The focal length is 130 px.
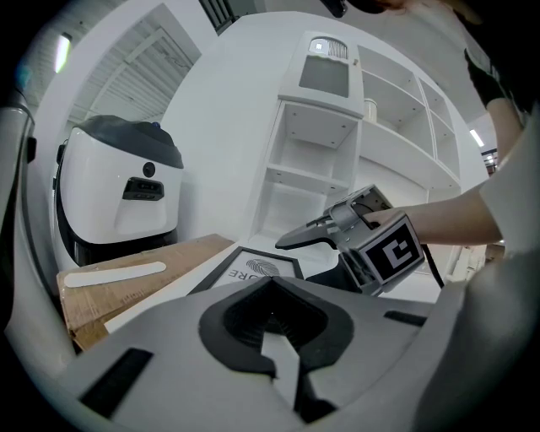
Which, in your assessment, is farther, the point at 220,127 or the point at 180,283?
the point at 220,127

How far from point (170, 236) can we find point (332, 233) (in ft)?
2.156

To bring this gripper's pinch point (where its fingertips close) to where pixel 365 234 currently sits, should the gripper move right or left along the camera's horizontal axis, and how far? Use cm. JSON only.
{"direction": "right", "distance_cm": 8.2}

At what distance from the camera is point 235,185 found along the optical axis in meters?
0.661

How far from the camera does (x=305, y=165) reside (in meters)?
0.594

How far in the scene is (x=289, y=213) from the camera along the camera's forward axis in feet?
2.001

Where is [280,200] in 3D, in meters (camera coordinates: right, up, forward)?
(0.053, 0.074, 0.616)

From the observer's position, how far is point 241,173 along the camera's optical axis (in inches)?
25.73

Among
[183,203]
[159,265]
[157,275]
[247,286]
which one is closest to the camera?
[247,286]

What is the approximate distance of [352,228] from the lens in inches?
5.10

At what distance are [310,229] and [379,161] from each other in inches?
25.90

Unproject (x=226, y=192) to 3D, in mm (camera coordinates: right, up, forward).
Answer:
(-236, 125, 672)

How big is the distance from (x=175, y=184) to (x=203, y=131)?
1.532 ft

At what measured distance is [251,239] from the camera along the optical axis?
1.332 feet

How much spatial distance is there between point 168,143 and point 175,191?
212 millimetres

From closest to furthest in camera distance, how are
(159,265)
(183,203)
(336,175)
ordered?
1. (159,265)
2. (336,175)
3. (183,203)

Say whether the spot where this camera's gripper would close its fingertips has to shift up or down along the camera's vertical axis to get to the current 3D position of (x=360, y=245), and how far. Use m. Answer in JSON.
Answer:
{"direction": "up", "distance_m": 0.027}

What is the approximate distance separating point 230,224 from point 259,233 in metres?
0.244

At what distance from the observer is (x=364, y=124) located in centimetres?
32.7

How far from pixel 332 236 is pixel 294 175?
0.893ft

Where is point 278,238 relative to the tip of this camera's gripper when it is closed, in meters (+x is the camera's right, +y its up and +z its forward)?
(0.029, -0.039, 0.393)

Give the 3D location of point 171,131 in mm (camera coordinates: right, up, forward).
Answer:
(-772, 667, 749)

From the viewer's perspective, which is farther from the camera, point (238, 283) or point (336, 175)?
point (336, 175)

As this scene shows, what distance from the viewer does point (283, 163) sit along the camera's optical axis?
61.1 centimetres

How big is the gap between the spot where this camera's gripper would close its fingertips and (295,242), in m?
0.081

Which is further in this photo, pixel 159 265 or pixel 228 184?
pixel 228 184

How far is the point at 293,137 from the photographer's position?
0.556 metres
